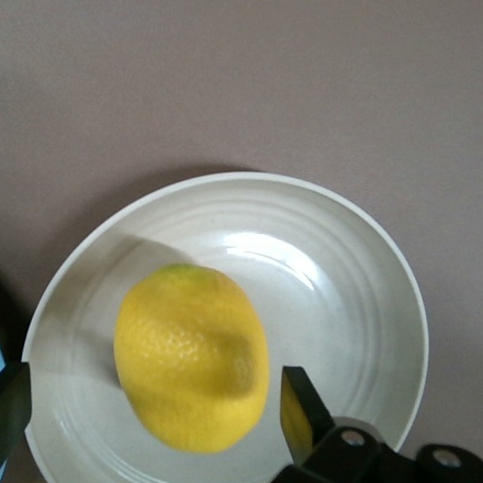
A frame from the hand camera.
### Tell me the distance from the viewpoint to the lemon. Measure in centimeters.
14.8 cm

### Verify: width of the lemon > 3 cm? Answer yes or no.
yes

